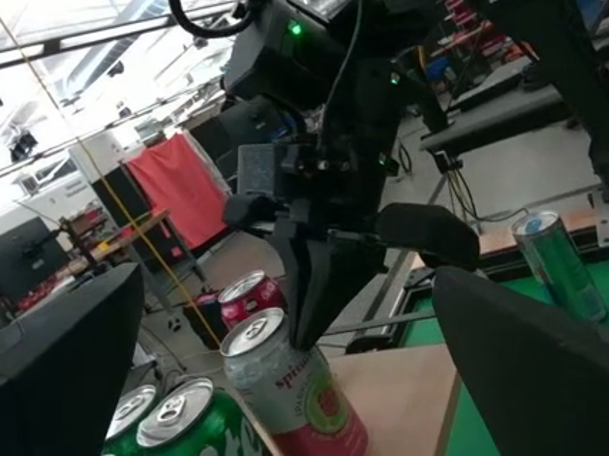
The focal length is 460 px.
(1) How far ahead of the fingertips is the green can at 197,425, measured along the gripper's pointing direction?
(A) 0.032 m (B) 0.017 m (C) 0.113 m (D) 0.060 m
Solution: (C)
(2) Approach-axis distance from fingertips to the red cola can at 248,297, please.
(A) 2.302 m (B) 0.560 m (C) 1.135 m (D) 0.276 m
Solution: (D)
(3) Tell me whether the green can at 197,425 is left or right of the end effector.
(A) left (B) right
Solution: (A)
(4) In the end effector frame, what up/down move lines me up with the green can at 197,425?
(A) up: 0.159 m (B) down: 0.159 m
Solution: (B)
(5) to point at the red cola can at 248,297 how must the gripper move in left right and up down
(A) left: 0.010 m / down: 0.172 m (B) left: 0.010 m / up: 0.172 m
Solution: (A)
(6) Quick check: fingertips to the silver can at 280,376, along the approach axis, how far?
(A) 0.337 m (B) 0.159 m
Solution: (B)
